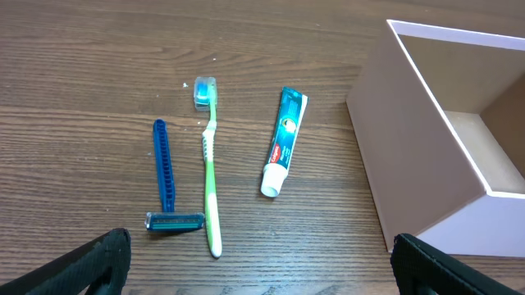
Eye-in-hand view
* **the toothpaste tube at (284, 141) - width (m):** 0.021
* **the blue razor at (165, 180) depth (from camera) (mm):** 218
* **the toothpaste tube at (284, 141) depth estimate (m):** 0.248
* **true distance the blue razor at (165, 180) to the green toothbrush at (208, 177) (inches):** 1.4
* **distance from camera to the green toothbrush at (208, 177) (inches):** 9.1
